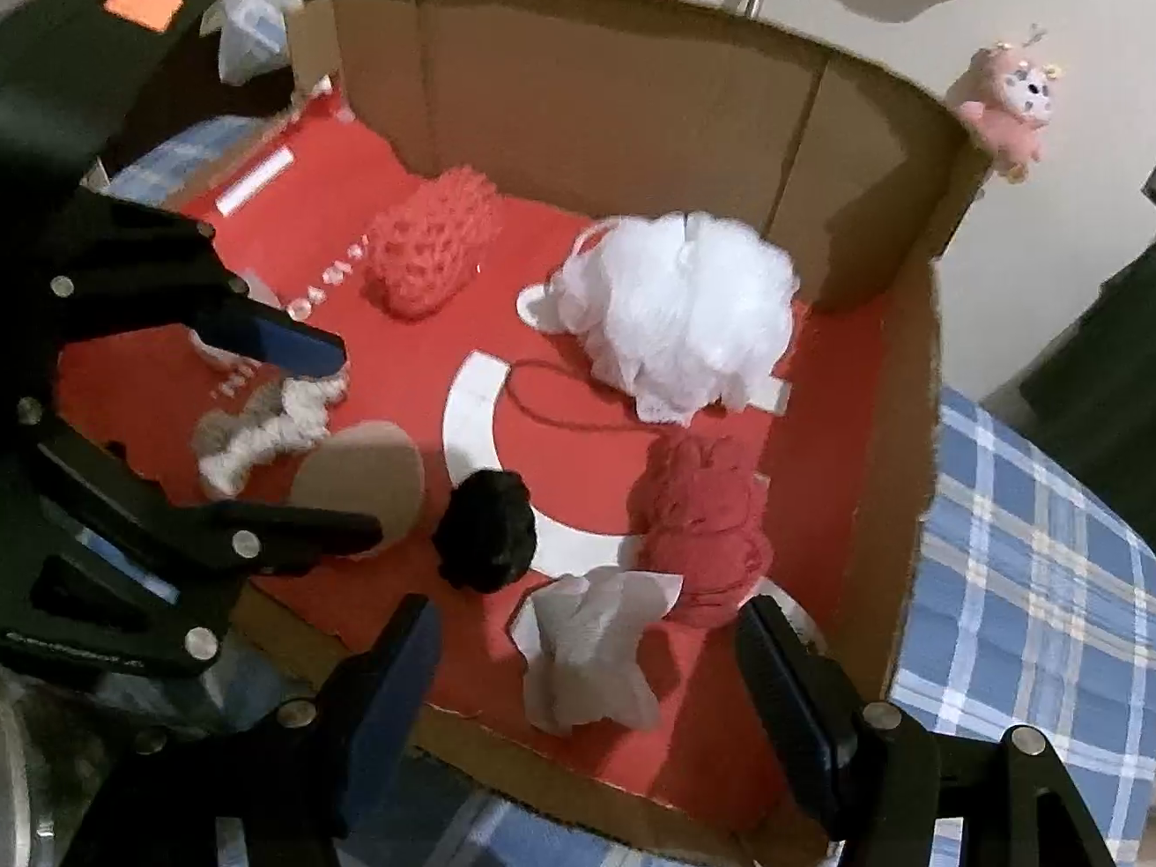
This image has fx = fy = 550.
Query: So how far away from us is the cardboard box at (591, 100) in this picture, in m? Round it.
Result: Estimated at 0.23 m.
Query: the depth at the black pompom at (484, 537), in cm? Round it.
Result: Somewhere near 16 cm.
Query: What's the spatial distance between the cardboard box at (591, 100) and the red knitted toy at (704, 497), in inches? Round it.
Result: It comes to 8 in.
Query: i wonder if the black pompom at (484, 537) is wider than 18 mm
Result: yes
